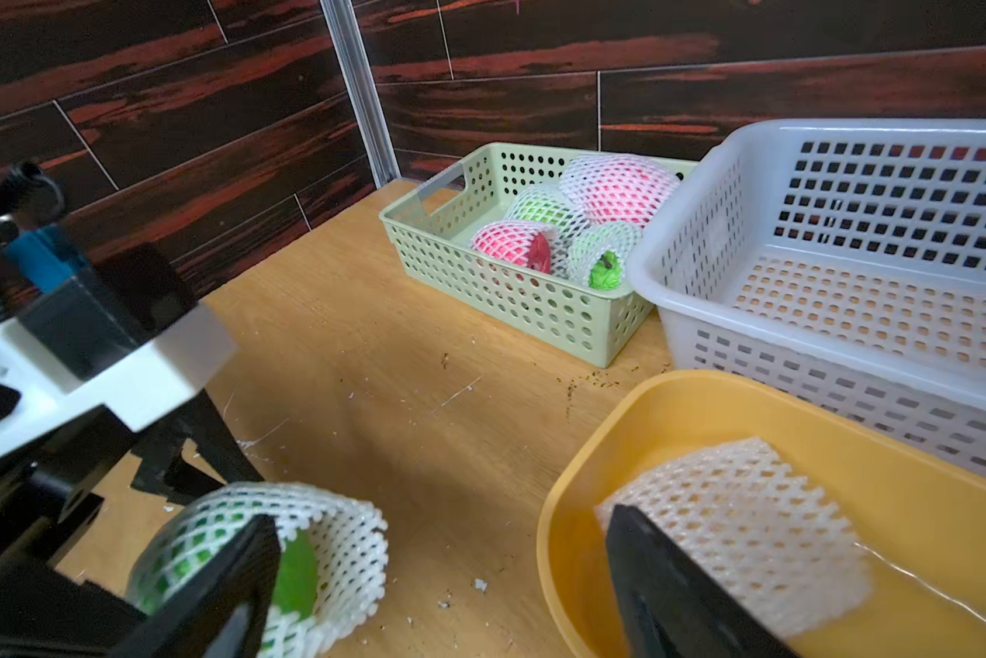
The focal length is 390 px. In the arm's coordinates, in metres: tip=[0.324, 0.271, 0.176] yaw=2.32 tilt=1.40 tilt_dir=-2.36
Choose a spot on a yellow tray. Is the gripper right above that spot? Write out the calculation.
Yellow tray: at (895, 508)
Spot straight below the gripper: below the picture
Error right in the picture ≈ 0.195 m
Error up in the picture ≈ 0.051 m
Picture right, in the arm's axes = (cos(yaw), sin(yaw)) = (cos(2.32), sin(2.32)) = (-0.681, 0.732)
Picture up, in the arm's axes = (-sin(yaw), cos(yaw)) = (-0.732, -0.681)
Move = error right × picture right + error up × picture up = 0.195 × (-0.681, 0.732) + 0.051 × (-0.732, -0.681) = (-0.170, 0.108) m
New position = tip + move = (0.324, 0.271) + (-0.170, 0.108) = (0.154, 0.379) m
Length of the move = √((-0.170)² + 0.108²) = 0.201 m
Lined up (within 0.02 m)? 0.201 ≥ 0.02, so no
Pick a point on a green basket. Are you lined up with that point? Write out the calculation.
Green basket: at (587, 320)
Spot straight below the gripper: below the picture
Error right in the picture ≈ 0.093 m
Error up in the picture ≈ 0.193 m
Picture right, in the arm's axes = (cos(yaw), sin(yaw)) = (cos(2.32), sin(2.32)) = (-0.681, 0.732)
Picture up, in the arm's axes = (-sin(yaw), cos(yaw)) = (-0.732, -0.681)
Move = error right × picture right + error up × picture up = 0.093 × (-0.681, 0.732) + 0.193 × (-0.732, -0.681) = (-0.205, -0.063) m
New position = tip + move = (0.324, 0.271) + (-0.205, -0.063) = (0.119, 0.208) m
Length of the move = √((-0.205)² + (-0.063)²) = 0.214 m
Lined up (within 0.02 m)? 0.214 ≥ 0.02, so no
